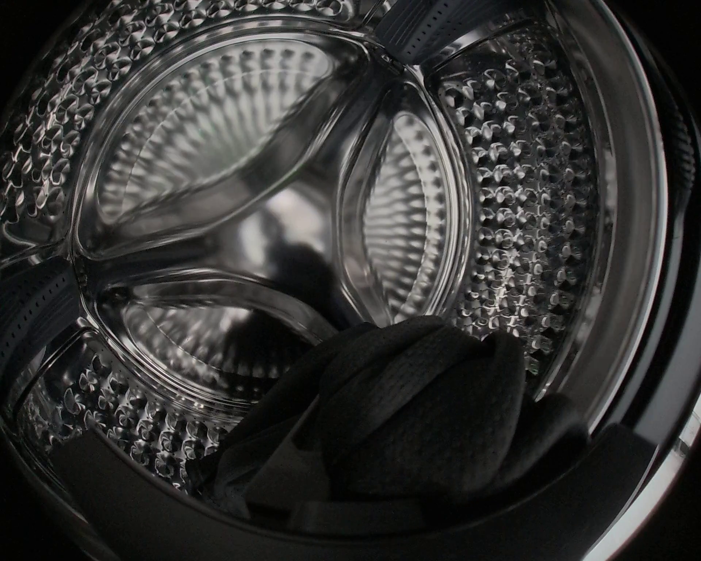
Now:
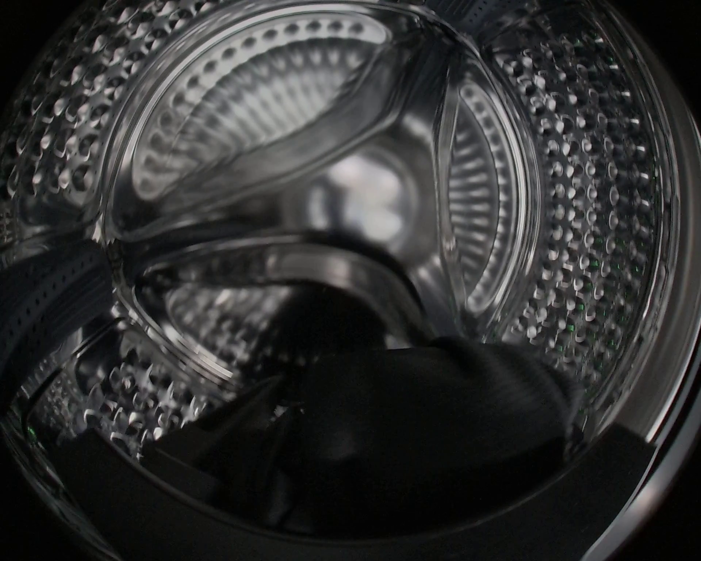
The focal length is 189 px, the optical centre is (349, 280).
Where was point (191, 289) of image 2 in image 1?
[144, 305]
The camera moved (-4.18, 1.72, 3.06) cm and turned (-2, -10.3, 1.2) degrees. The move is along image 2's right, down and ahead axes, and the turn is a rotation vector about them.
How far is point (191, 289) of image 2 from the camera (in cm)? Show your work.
Match in image 1: (144, 305)
Lens distortion: too large to triangulate
Depth by eye: about 13.2 cm
